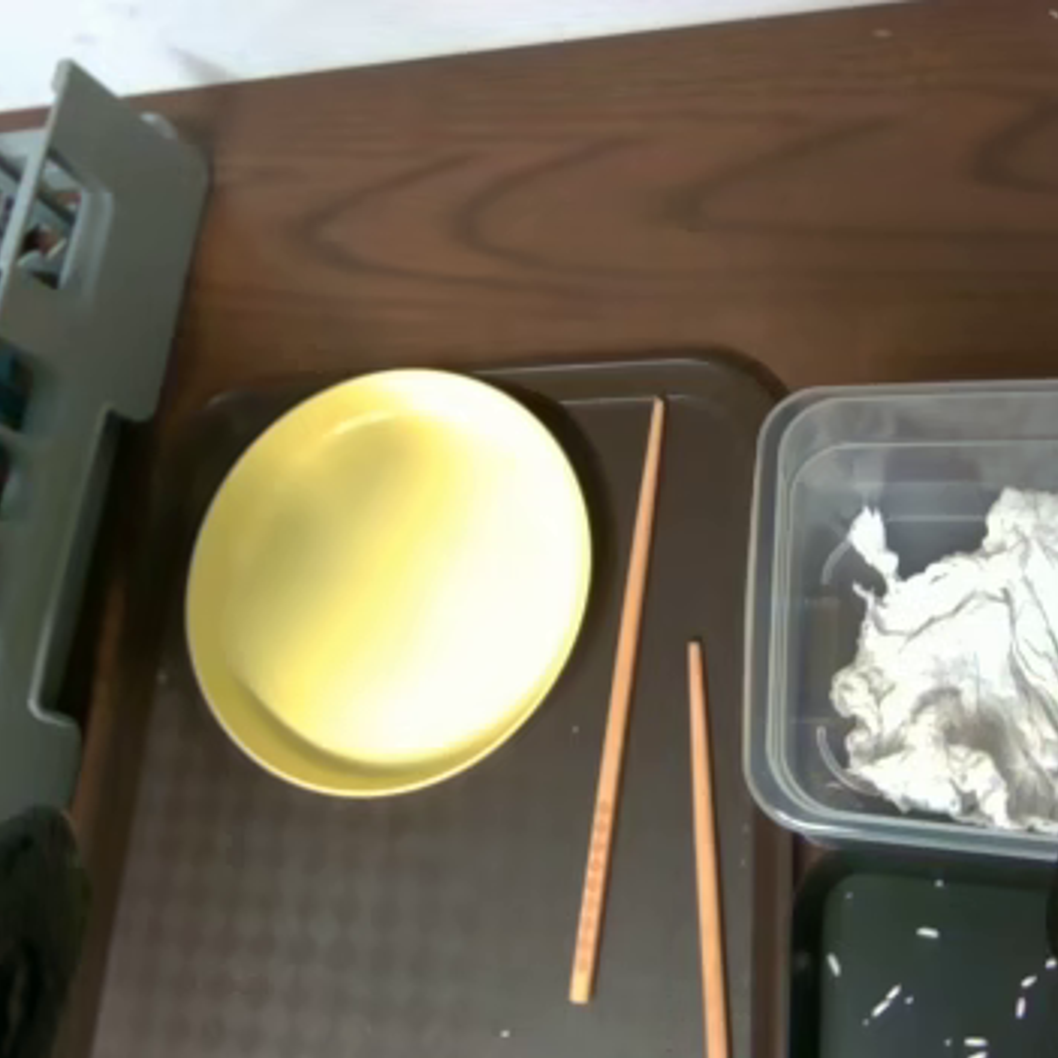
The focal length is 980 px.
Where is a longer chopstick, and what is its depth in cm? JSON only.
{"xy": [655, 447], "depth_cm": 41.3}
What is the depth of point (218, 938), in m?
0.40
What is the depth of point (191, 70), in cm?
55.3
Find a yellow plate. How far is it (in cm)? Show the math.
Location: (393, 544)
Edge pixels: (388, 372), (388, 791)
Size in pixels = 791 - 372 = 419 px
Physical size ~ 18.6 cm
Depth = focal length * physical size / size in pixels = 980 * 18.6 / 419 = 43.5 cm
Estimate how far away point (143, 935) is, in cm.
41.4
